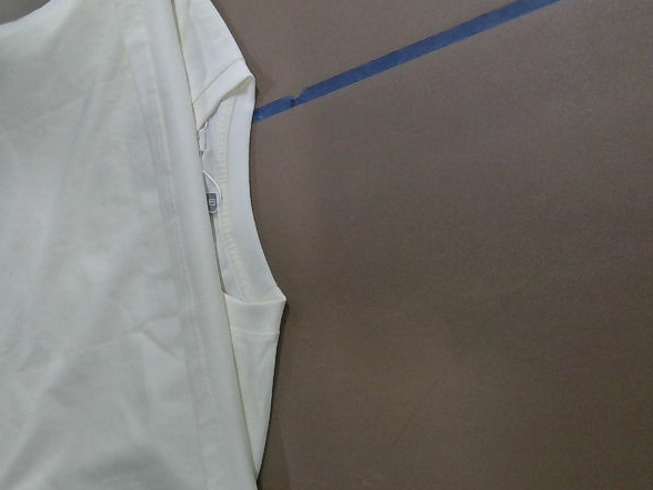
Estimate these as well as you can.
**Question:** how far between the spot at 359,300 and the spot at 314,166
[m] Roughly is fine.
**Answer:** It's about 0.10 m.

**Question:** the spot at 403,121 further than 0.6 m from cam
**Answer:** no

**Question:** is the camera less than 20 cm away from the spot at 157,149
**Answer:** no

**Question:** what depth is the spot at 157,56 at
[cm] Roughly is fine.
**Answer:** That's 42 cm.

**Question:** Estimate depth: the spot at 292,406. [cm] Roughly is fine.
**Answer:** Estimated at 33 cm.

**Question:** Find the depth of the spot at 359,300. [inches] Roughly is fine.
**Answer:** 13 in from the camera.

